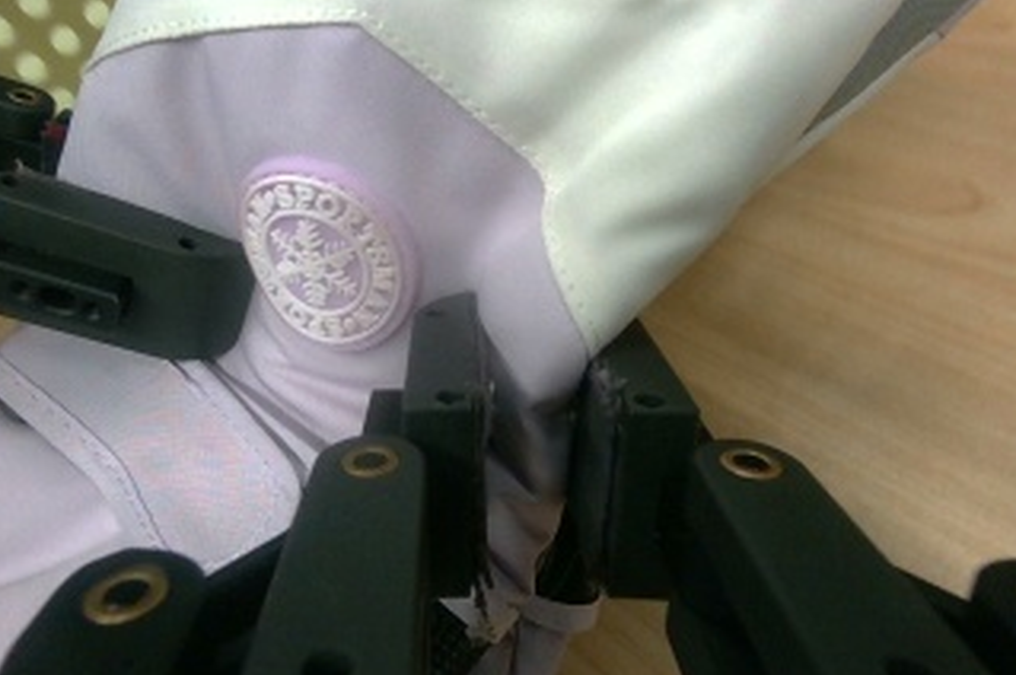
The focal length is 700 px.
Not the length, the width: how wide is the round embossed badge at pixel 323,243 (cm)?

2.5 cm

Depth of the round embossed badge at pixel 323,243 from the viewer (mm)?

91 mm

